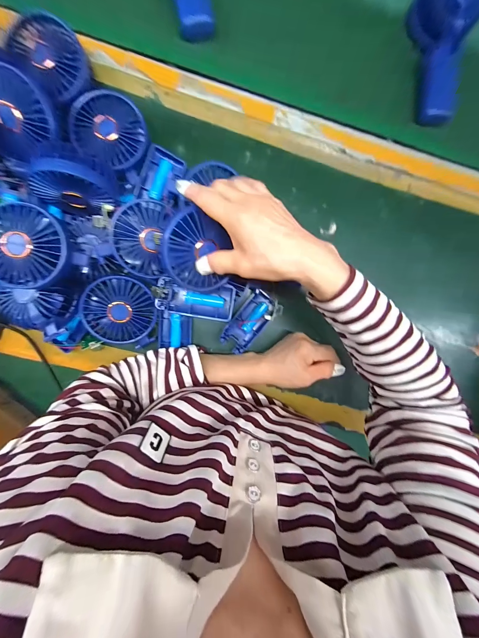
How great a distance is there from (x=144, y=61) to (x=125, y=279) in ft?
0.953

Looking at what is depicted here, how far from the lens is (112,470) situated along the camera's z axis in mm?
173

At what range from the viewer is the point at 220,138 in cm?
34.6

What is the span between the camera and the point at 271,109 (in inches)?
13.71

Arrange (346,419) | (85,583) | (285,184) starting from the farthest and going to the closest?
(346,419) → (285,184) → (85,583)

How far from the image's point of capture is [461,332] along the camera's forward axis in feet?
1.326

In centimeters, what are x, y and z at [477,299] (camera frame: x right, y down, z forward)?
(37.6, -3.2, 39.5)

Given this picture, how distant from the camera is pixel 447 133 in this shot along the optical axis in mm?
510

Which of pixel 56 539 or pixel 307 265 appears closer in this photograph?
pixel 56 539

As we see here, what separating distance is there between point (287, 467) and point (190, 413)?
10.3 cm

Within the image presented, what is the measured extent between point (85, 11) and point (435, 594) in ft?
2.567

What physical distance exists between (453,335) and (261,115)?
44.6 centimetres

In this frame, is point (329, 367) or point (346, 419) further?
point (346, 419)

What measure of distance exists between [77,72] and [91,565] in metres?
0.457

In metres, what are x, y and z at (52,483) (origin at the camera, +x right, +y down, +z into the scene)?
(-0.121, 0.106, 0.162)

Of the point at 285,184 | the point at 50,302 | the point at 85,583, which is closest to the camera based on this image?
the point at 85,583

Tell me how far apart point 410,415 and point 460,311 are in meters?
0.256

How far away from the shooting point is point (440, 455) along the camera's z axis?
0.721 ft

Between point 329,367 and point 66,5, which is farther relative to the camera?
point 66,5

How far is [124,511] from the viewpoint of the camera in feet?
0.508

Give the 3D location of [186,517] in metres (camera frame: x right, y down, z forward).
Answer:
(-0.034, 0.126, 0.159)

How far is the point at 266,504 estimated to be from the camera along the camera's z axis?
0.655 ft

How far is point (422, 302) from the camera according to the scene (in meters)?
0.396
